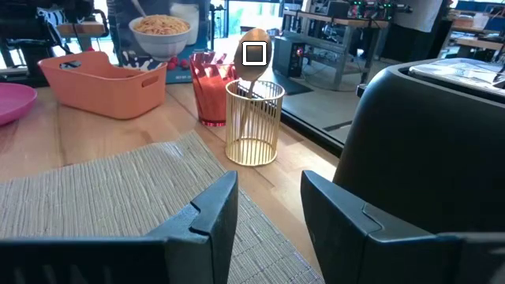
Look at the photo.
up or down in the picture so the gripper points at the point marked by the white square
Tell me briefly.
Needs to go up.

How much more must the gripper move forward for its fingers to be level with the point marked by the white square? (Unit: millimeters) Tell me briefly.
Close to 213 mm.

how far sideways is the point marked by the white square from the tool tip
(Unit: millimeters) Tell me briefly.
About 7 mm to the left.

